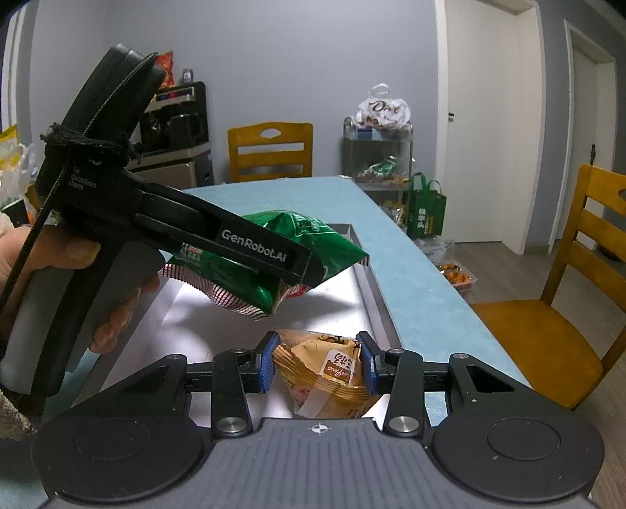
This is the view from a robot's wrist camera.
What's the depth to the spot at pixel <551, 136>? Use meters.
approximately 1.493 m
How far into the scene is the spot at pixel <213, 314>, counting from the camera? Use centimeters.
approximately 24.7 cm
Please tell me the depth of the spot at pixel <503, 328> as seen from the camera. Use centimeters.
approximately 66.6 cm
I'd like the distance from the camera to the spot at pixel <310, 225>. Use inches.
approximately 8.5 in
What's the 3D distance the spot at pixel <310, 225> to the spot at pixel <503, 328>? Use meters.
approximately 0.703 m
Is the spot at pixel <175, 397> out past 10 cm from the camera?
no
